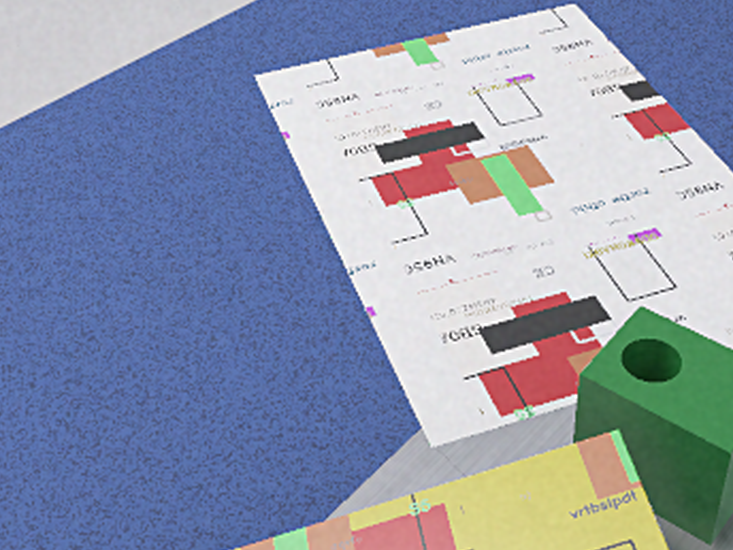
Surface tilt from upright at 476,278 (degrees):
90
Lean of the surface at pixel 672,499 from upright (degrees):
0
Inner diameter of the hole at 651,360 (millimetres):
23
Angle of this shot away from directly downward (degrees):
47
